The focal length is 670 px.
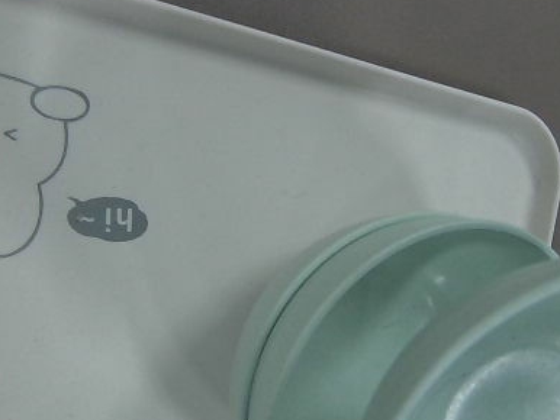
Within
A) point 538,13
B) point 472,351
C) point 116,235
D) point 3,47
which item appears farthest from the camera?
point 538,13

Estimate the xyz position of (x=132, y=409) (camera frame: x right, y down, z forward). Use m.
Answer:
(-0.056, 0.076, 0.261)

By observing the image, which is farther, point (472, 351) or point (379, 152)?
point (379, 152)

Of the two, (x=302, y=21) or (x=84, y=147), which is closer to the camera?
(x=84, y=147)

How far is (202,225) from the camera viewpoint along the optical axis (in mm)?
264

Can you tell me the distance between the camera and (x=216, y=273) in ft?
0.882

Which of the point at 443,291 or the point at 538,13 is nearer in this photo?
the point at 443,291

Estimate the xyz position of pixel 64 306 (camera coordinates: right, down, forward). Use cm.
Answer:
(-7.8, 3.5, 24.7)

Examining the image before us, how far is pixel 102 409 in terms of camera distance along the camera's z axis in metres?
0.256

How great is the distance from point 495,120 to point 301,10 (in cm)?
10.7

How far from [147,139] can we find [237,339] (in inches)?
3.46

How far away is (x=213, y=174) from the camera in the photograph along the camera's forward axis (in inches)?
10.39

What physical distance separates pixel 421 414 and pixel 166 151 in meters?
0.131

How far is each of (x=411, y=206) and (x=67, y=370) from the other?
157mm

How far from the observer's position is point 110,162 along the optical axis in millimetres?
248

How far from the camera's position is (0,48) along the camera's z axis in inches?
9.06

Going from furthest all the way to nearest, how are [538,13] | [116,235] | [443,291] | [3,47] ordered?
[538,13]
[443,291]
[116,235]
[3,47]

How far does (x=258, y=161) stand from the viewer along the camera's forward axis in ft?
0.888

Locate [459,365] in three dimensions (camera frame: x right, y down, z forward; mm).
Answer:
(54, 47, 203)

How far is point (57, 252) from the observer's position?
0.244 m

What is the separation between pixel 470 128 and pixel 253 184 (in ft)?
0.360

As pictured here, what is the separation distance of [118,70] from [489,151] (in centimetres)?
17.4

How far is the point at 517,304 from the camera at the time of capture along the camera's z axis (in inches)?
7.05
